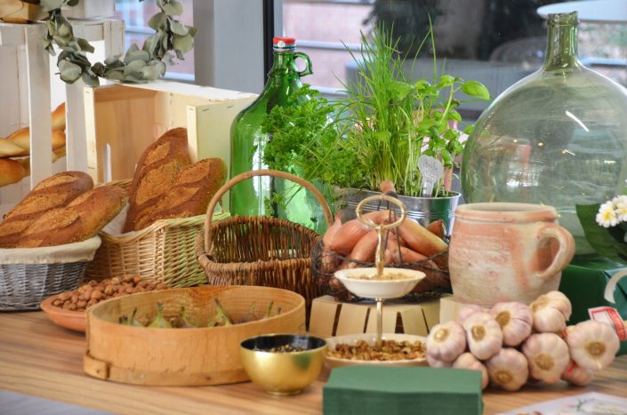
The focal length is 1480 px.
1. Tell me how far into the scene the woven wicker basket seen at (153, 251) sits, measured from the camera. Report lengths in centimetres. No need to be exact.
In camera coordinates, the woven wicker basket seen at (153, 251) has a depth of 265 centimetres.
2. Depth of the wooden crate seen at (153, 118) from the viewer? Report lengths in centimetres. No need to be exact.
In this image, the depth of the wooden crate seen at (153, 118) is roughly 315 centimetres.
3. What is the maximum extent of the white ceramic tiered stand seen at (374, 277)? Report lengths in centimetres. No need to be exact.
The maximum extent of the white ceramic tiered stand seen at (374, 277) is roughly 22 centimetres.
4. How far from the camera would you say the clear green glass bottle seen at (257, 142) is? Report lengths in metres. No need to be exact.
The range from the camera to the clear green glass bottle seen at (257, 142) is 2.78 metres.
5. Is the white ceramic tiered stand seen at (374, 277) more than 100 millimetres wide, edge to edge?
yep
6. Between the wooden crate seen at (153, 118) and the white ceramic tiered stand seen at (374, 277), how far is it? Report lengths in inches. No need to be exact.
The white ceramic tiered stand seen at (374, 277) and the wooden crate seen at (153, 118) are 44 inches apart.
